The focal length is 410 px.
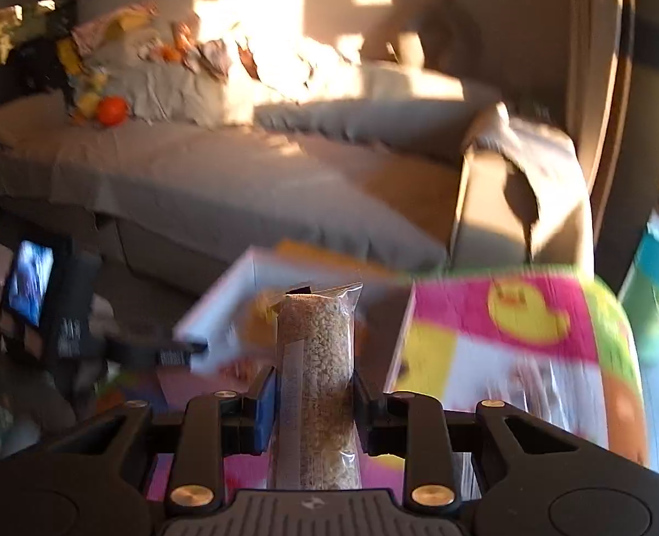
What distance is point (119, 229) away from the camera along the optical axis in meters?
1.276

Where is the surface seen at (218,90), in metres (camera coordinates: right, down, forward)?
(-0.455, -0.742, 1.549)

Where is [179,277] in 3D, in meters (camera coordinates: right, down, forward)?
(-0.473, 0.030, 1.232)

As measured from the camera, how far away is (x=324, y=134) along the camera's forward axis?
1.437 metres

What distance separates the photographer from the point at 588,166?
89.5 cm

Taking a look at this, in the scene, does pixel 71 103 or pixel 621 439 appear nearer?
pixel 621 439

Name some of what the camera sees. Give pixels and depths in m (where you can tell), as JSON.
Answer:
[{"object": "phone", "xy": [30, 282]}, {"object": "box", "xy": [220, 309], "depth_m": 0.421}]

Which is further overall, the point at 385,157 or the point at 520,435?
the point at 385,157

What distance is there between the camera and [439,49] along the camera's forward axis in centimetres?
127.1

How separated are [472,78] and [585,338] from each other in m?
1.107

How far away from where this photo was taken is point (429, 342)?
0.454m

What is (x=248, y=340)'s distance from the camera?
412 mm

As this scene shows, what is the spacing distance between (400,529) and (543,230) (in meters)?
0.752

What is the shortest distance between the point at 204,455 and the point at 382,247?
0.811 meters

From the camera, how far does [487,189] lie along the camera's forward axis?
718 millimetres

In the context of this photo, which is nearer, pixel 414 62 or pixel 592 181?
pixel 592 181

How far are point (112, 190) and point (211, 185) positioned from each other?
41.0 cm

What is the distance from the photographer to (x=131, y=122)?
1616mm
